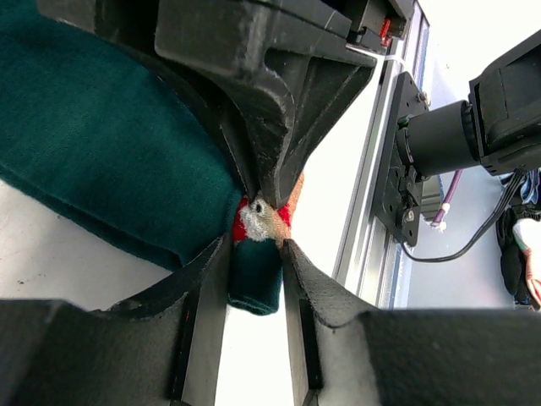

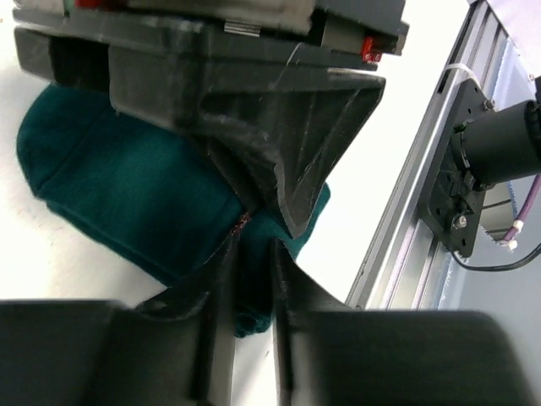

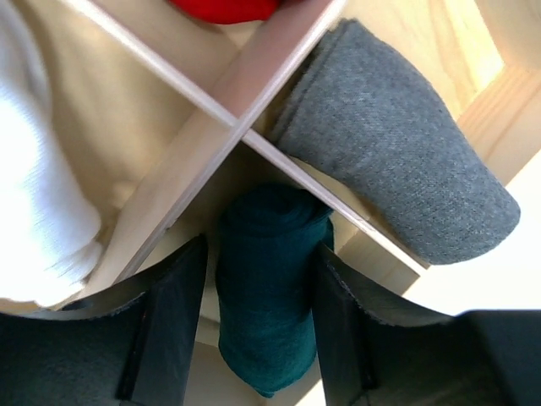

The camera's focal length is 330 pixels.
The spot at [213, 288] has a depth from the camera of 170 mm.
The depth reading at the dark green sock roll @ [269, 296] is 123 mm.
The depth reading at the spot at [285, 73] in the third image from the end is 81 mm.
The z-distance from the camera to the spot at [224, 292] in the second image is 89 mm.
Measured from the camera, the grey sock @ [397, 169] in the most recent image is 121 mm away.
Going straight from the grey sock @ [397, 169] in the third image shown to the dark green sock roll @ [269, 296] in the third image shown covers 67 mm.
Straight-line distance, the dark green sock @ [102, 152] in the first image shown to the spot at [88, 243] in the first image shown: 36 mm.
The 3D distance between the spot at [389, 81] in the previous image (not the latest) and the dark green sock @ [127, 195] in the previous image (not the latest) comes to 244 mm.
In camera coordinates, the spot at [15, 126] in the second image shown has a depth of 134 mm.
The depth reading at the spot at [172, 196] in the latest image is 99 mm.
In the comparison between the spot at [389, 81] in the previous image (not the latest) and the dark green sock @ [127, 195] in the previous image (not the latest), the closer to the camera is the dark green sock @ [127, 195] in the previous image (not the latest).
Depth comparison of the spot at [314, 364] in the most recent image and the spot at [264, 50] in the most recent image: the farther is the spot at [314, 364] in the most recent image.
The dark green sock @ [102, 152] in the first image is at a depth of 130 mm.
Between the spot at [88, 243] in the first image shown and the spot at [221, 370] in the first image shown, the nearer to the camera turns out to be the spot at [88, 243] in the first image shown.
